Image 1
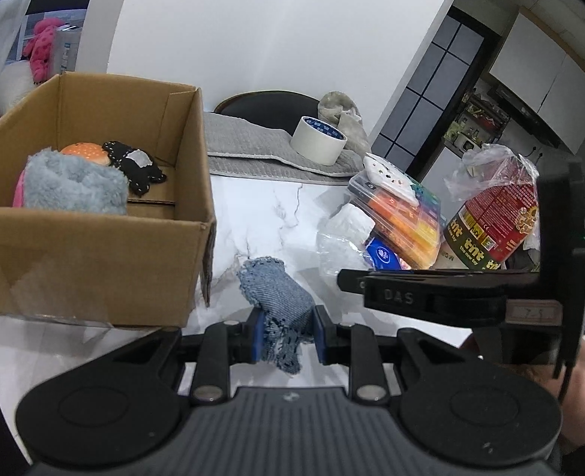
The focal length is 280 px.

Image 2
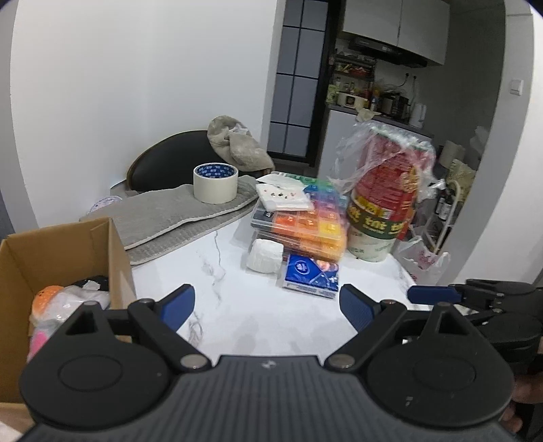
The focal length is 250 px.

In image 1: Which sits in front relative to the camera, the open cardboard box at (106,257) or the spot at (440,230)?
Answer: Going with the open cardboard box at (106,257).
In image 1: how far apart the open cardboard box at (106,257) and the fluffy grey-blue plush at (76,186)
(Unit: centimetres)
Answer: It's about 5.2 centimetres.
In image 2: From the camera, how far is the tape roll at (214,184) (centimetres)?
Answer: About 43.5 centimetres from the camera.
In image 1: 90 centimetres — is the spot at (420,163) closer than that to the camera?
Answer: no
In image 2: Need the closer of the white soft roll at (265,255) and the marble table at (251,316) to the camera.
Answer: Should be the marble table.
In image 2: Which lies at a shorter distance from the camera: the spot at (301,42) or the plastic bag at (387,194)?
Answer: The plastic bag at (387,194), I think.
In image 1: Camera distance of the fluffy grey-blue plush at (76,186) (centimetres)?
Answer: Roughly 11.1 centimetres.
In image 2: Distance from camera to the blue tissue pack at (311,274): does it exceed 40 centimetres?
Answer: no
